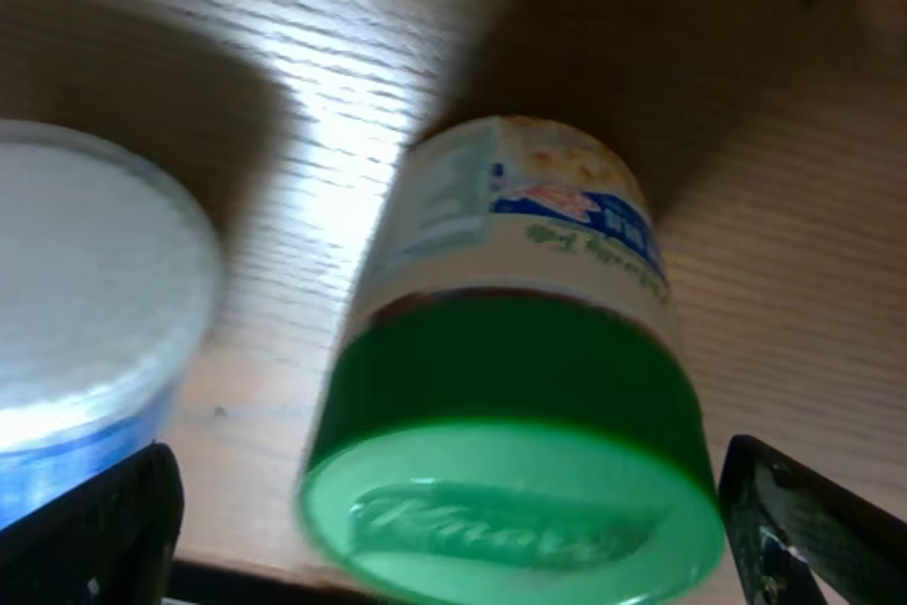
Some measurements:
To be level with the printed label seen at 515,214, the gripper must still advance 26 mm.
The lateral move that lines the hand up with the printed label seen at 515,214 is 13 mm to the right.
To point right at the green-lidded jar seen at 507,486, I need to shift 10 mm to the right and 12 mm up.
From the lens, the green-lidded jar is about 80 mm away.
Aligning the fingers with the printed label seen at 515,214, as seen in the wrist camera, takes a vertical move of 38 mm up.
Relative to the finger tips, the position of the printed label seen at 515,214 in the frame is higher.
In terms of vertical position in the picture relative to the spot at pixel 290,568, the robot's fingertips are further up.
